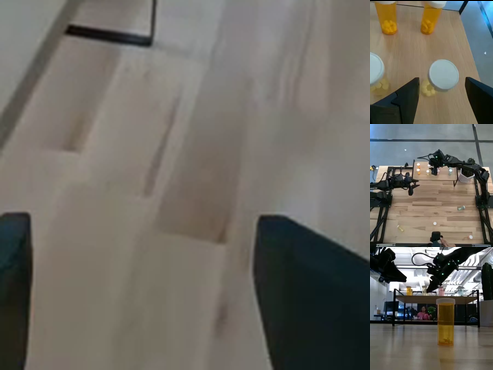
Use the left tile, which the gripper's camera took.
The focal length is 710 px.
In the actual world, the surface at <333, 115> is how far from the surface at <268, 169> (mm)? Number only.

67

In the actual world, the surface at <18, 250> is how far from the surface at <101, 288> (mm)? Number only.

255

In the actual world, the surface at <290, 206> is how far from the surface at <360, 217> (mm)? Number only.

36

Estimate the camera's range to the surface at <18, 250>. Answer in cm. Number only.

9.0

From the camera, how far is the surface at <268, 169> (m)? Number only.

0.404

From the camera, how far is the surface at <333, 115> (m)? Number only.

0.442

